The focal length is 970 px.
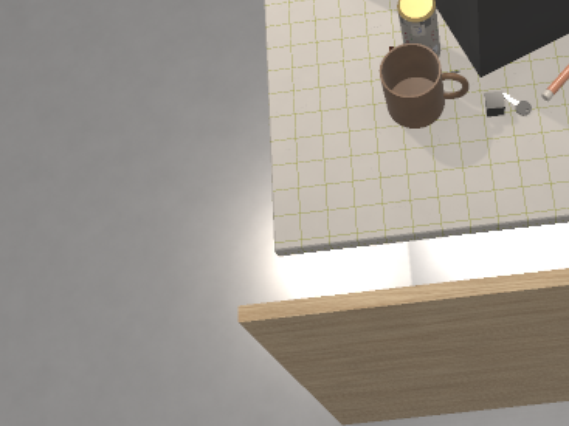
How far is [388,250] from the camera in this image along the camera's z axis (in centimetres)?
199.3

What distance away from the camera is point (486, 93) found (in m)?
1.344

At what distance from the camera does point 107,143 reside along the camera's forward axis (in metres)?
2.217

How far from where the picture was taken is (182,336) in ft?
6.629

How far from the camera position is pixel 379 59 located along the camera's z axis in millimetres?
1427
